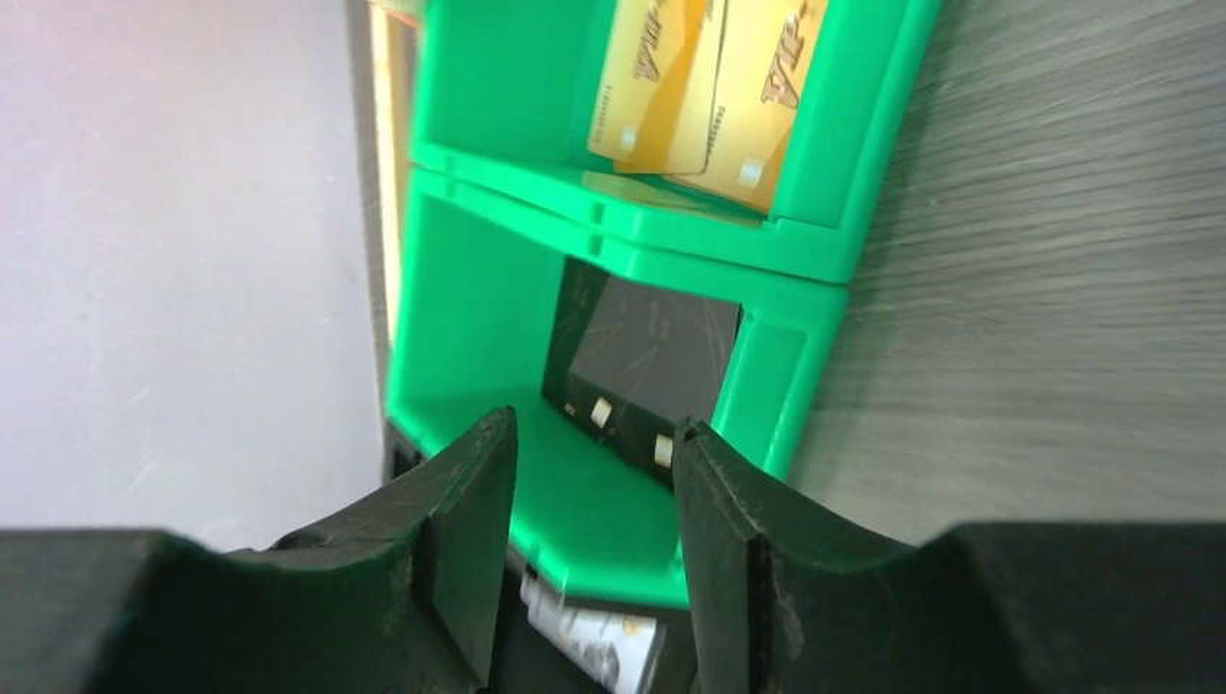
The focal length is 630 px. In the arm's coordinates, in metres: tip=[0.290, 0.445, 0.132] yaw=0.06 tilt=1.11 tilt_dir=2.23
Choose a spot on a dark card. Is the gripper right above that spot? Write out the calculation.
Dark card: at (641, 346)
Spot straight below the gripper: (770, 404)
Offset right in the picture ≈ -0.081 m
Offset up in the picture ≈ 0.016 m
Picture right, in the arm's axes = (cos(yaw), sin(yaw)) = (cos(0.06), sin(0.06)) = (0.998, 0.060)
Picture up, in the arm's axes = (-sin(yaw), cos(yaw)) = (-0.060, 0.998)
Move = offset right × picture right + offset up × picture up = -0.081 × (0.998, 0.060) + 0.016 × (-0.060, 0.998) = (-0.082, 0.011) m
New position = tip + move = (0.290, 0.445) + (-0.082, 0.011) = (0.208, 0.456) m
Distance to move = √((-0.082)² + 0.011²) = 0.083 m
Lined up (within 0.02 m)? 0.083 ≥ 0.02, so no
